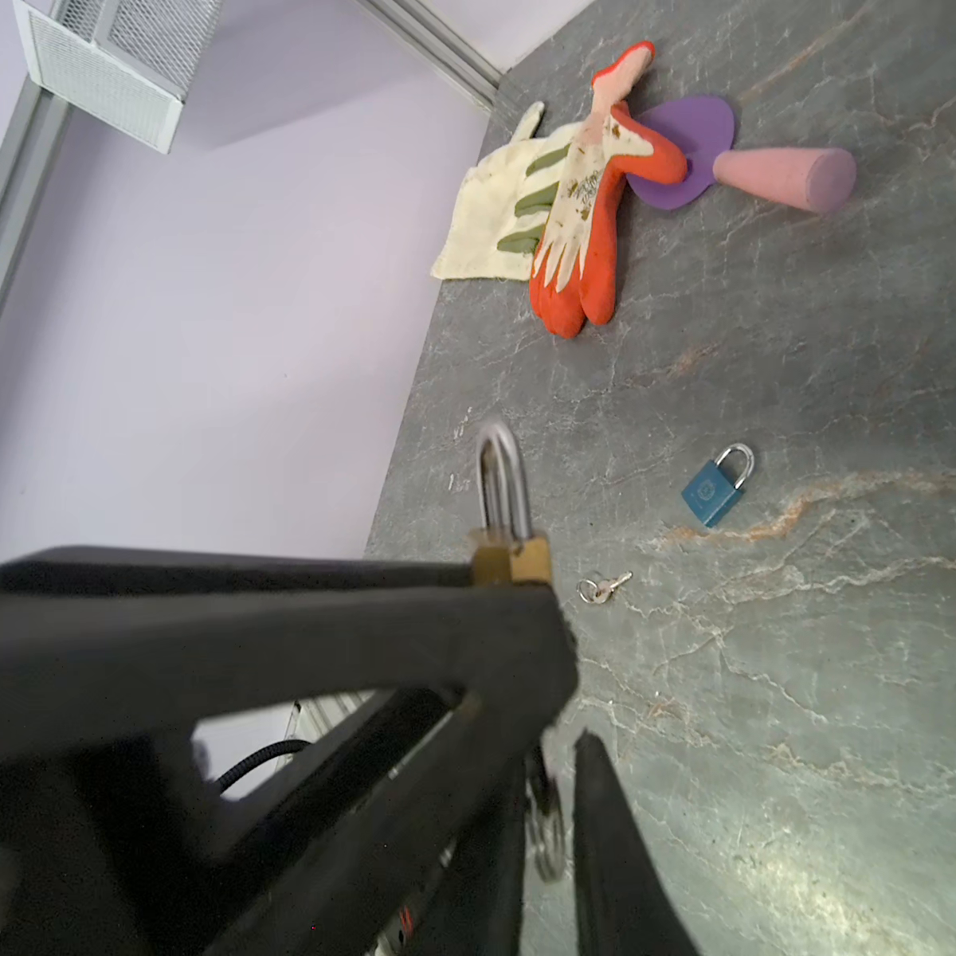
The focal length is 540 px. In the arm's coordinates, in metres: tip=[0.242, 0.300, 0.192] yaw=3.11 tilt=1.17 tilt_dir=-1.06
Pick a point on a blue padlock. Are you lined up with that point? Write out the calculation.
Blue padlock: pixel (711, 492)
Spot straight below the gripper: (541, 766)
Error right in the picture ~ -0.061 m (measured parallel to the ground, though from here the point appears right of the landing spot)
Error up in the picture ~ 0.110 m
Picture right, in the arm's axes = (cos(yaw), sin(yaw)) = (cos(3.11), sin(3.11)) = (-1.000, 0.032)
Picture up, in the arm's axes = (-sin(yaw), cos(yaw)) = (-0.032, -1.000)
Move = error right * picture right + error up * picture up = -0.061 * (-1.000, 0.032) + 0.110 * (-0.032, -1.000) = (0.057, -0.112) m
Goal = tip + move = (0.242, 0.300) + (0.057, -0.112) = (0.299, 0.188) m
Length of the move = sqrt(0.057**2 + (-0.112)**2) = 0.126 m
Lined up (within 0.02 m)? 0.126 >= 0.02, so no
